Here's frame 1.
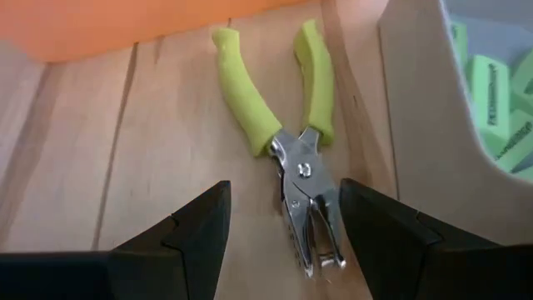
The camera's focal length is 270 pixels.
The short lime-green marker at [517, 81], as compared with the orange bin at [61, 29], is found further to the right in the image.
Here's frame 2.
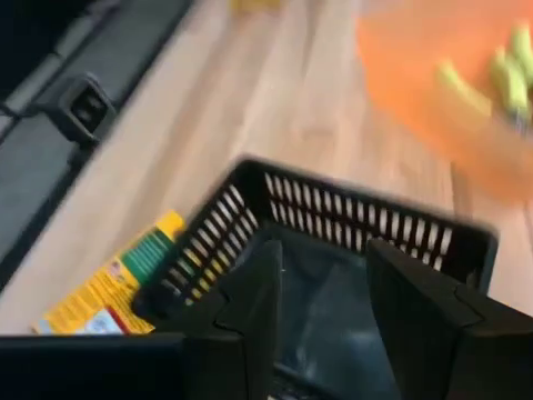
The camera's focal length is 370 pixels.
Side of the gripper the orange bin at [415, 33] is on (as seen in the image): right
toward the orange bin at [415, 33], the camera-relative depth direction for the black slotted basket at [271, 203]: farther
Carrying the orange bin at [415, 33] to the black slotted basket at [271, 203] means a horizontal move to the left in the frame.
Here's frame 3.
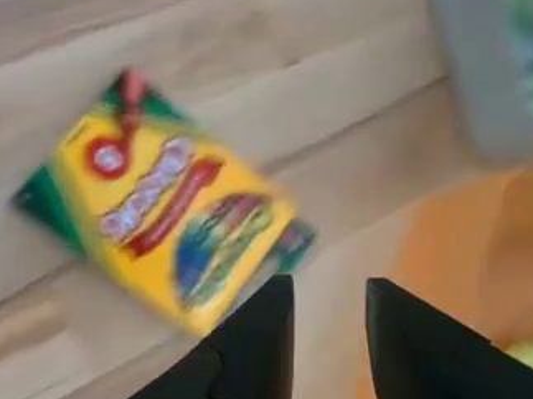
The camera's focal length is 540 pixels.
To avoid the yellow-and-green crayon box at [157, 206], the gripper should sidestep right.
